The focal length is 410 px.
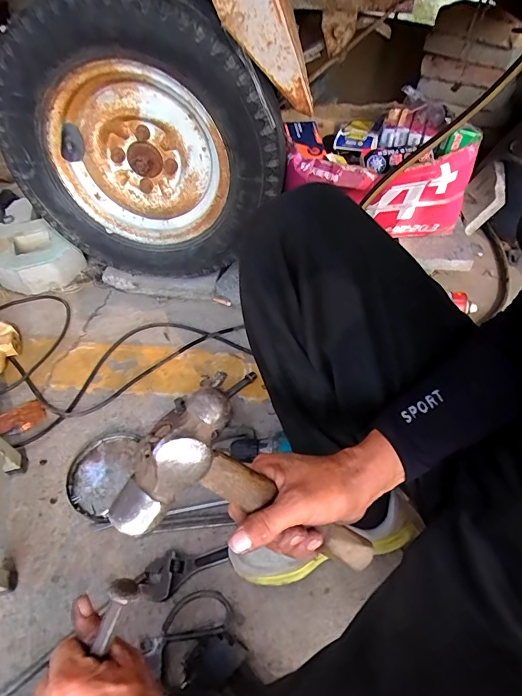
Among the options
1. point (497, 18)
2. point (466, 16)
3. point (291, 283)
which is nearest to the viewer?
point (291, 283)

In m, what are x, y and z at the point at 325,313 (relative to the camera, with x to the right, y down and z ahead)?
(0.058, -0.030, 0.368)

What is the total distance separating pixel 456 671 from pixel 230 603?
342mm

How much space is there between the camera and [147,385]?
0.802 meters

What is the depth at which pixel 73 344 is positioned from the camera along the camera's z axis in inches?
33.90

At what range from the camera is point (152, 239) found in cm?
89.3

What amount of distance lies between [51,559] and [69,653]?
0.379 metres

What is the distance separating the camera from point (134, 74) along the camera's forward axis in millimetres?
676

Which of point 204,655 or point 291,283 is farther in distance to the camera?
point 204,655

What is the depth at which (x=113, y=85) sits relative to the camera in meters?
0.696

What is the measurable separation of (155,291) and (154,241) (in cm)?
11.7

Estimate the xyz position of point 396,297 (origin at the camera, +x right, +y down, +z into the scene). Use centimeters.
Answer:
(12.6, -4.7, 38.4)

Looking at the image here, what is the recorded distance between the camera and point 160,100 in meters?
0.708

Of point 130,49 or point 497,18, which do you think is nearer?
point 130,49

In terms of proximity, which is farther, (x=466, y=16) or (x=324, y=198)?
(x=466, y=16)

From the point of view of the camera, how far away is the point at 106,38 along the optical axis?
2.013 feet

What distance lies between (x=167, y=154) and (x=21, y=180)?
0.276 m

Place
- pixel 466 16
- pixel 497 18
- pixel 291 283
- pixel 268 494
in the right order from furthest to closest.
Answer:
pixel 466 16 → pixel 497 18 → pixel 291 283 → pixel 268 494

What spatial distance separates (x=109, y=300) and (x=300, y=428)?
0.628 m

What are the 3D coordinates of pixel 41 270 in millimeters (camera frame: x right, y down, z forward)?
(-477, -170, 901)

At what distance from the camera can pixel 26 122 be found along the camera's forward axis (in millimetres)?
693

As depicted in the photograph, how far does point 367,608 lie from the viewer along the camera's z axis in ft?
1.279

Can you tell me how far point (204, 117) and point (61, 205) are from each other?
0.331 m
